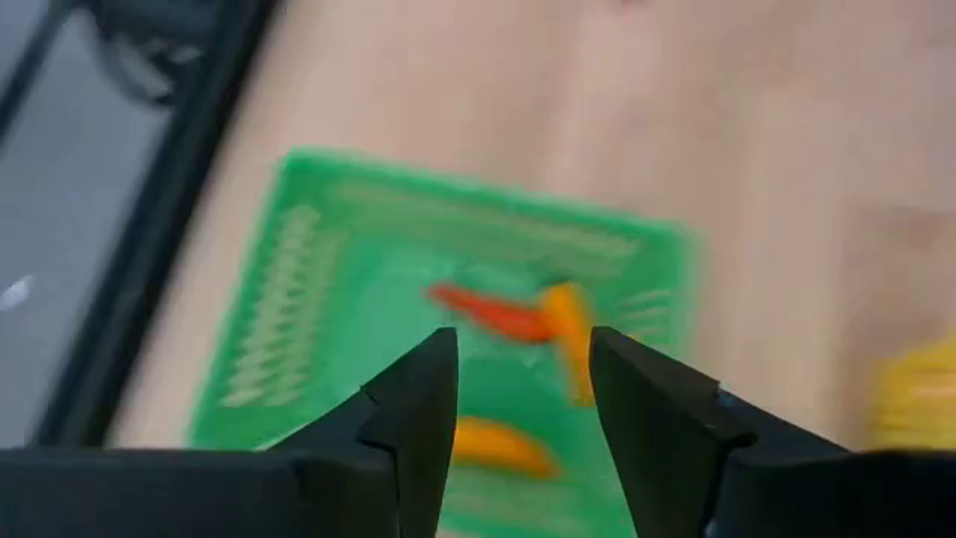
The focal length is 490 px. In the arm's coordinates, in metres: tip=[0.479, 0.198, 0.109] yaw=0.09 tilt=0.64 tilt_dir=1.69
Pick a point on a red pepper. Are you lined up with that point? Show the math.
Red pepper: pixel (513, 320)
Going straight down, the gripper lands at: (511, 388)
Gap right in the image ≈ 0.001 m
Gap up in the image ≈ 0.028 m
Image right, in the arm's axes = (cos(yaw), sin(yaw)) = (cos(0.09), sin(0.09)) = (0.996, 0.090)
Image up, in the arm's axes = (-sin(yaw), cos(yaw)) = (-0.090, 0.996)
Move = gap right × image right + gap up × image up = 0.001 × (0.996, 0.090) + 0.028 × (-0.090, 0.996) = (-0.002, 0.028) m
Target = tip + move = (0.479, 0.198) + (-0.002, 0.028) = (0.477, 0.226) m
Length of the move = √((-0.002)² + 0.028²) = 0.028 m
Lined up (within 0.02 m)? 0.028 ≥ 0.02, so no
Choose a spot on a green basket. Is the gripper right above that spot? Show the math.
Green basket: pixel (380, 229)
Going straight down, the gripper lands at: (511, 388)
Gap right in the image ≈ -0.058 m
Gap up in the image ≈ 0.068 m
Image right, in the arm's axes = (cos(yaw), sin(yaw)) = (cos(0.09), sin(0.09)) = (0.996, 0.090)
Image up, in the arm's axes = (-sin(yaw), cos(yaw)) = (-0.090, 0.996)
Move = gap right × image right + gap up × image up = -0.058 × (0.996, 0.090) + 0.068 × (-0.090, 0.996) = (-0.064, 0.063) m
Target = tip + move = (0.479, 0.198) + (-0.064, 0.063) = (0.415, 0.261) m
Length of the move = √((-0.064)² + 0.063²) = 0.090 m
Lined up (within 0.02 m)? 0.090 ≥ 0.02, so no
